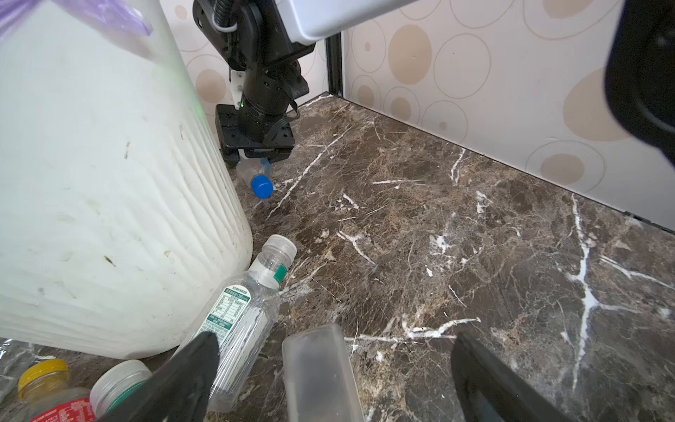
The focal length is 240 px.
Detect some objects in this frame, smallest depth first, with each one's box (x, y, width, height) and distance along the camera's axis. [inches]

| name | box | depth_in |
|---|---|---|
| white trash bin | [0, 0, 252, 359] | 5.9 |
| translucent plastic container | [90, 360, 62, 58] | 8.1 |
| clear plastic bottle | [178, 235, 119, 178] | 8.7 |

